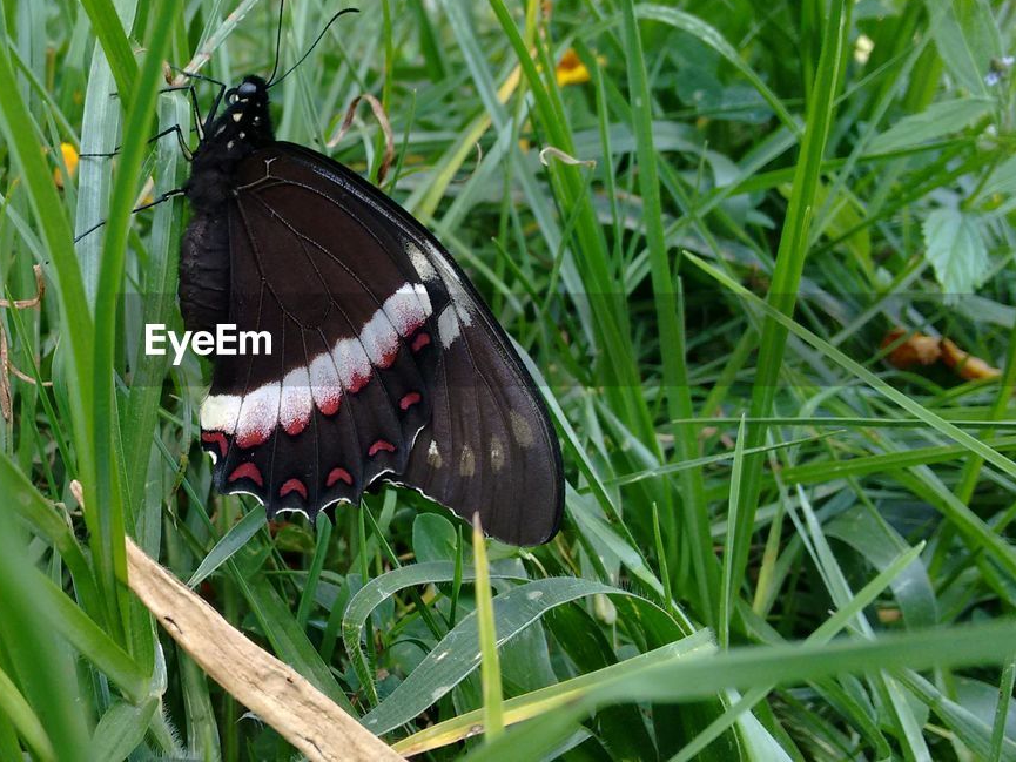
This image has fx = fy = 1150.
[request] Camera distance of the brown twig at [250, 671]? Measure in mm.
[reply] The camera is 103 millimetres from the brown twig at [250, 671].
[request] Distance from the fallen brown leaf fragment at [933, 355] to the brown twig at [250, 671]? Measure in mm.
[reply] It's about 127 millimetres.
